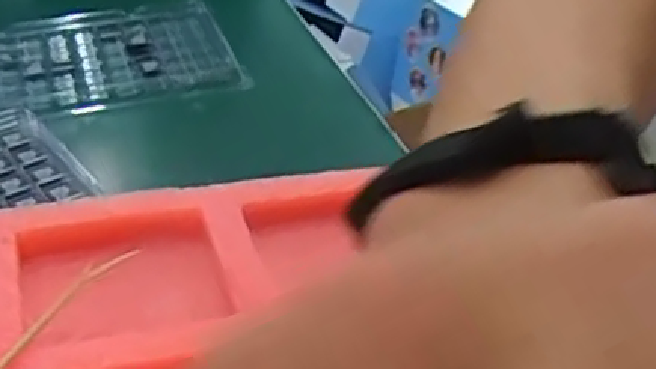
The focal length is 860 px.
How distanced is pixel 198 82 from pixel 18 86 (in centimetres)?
9.6

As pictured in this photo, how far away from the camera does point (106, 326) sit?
9.87 inches

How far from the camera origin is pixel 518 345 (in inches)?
3.21

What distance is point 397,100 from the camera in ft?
3.416

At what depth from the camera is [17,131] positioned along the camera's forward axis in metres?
0.392

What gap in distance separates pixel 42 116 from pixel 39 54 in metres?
0.071

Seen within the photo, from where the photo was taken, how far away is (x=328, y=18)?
1.001m

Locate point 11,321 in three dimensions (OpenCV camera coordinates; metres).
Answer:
(-0.094, 0.041, 0.246)

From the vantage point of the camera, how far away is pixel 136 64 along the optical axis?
47.5cm

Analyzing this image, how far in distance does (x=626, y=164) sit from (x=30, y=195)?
0.816 ft

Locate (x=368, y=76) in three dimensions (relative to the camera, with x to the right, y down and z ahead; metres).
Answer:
(0.045, -0.126, 1.036)

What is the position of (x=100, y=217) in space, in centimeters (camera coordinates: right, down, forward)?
(-7.9, 1.1, 29.2)

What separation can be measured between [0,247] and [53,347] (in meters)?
0.050

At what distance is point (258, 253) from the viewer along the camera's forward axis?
0.297m

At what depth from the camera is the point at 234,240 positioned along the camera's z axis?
29.8 cm

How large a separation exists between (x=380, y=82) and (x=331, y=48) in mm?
79

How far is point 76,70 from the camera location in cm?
47.0

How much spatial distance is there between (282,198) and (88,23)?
0.264m
